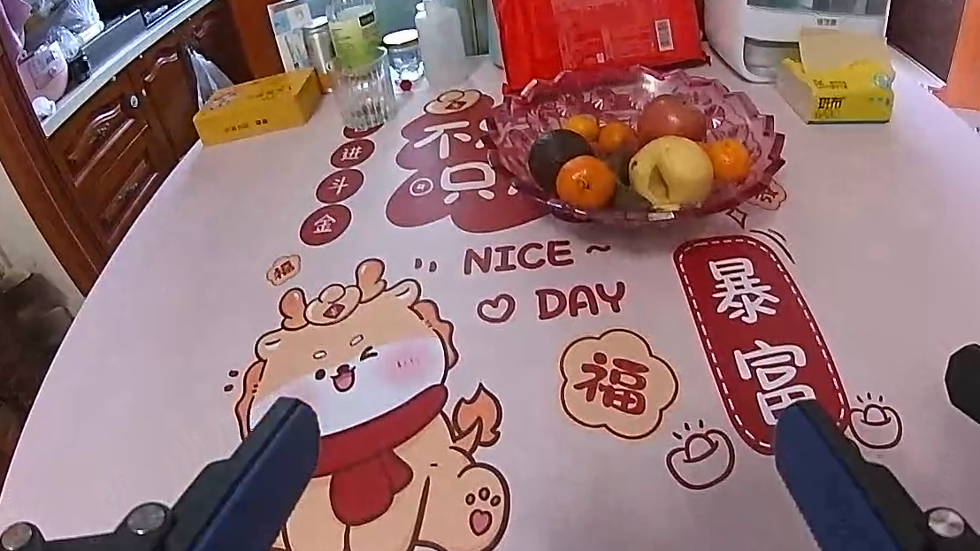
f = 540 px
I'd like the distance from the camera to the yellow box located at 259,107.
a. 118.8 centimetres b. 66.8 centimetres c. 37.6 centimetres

b. 66.8 centimetres

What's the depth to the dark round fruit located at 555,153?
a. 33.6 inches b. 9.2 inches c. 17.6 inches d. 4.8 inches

c. 17.6 inches

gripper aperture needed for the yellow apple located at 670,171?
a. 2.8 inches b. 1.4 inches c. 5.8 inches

a. 2.8 inches

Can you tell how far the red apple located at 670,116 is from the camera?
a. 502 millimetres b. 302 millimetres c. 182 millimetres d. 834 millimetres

a. 502 millimetres

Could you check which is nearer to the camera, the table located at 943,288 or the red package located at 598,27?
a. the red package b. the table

b. the table

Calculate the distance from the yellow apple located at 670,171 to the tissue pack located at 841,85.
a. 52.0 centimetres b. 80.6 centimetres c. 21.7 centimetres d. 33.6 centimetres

d. 33.6 centimetres

